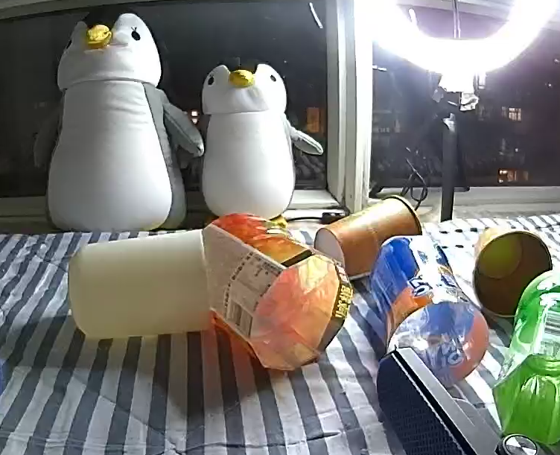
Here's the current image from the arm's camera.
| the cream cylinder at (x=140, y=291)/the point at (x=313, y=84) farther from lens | The point at (x=313, y=84) |
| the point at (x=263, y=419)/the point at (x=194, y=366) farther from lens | The point at (x=194, y=366) |
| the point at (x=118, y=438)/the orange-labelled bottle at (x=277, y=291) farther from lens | The orange-labelled bottle at (x=277, y=291) |
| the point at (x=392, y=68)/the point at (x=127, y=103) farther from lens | The point at (x=392, y=68) |
